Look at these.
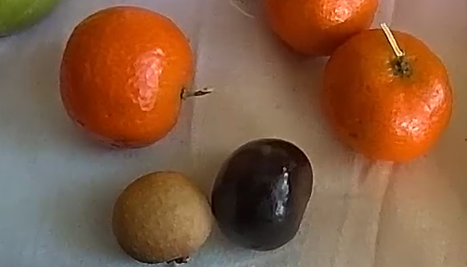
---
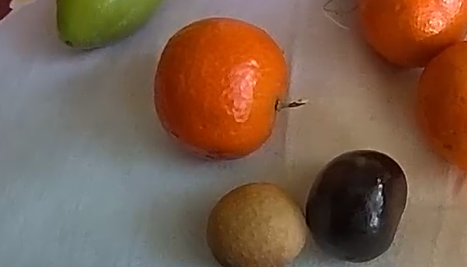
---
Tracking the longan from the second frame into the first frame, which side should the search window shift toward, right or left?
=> left
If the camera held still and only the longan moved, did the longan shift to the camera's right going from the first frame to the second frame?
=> yes
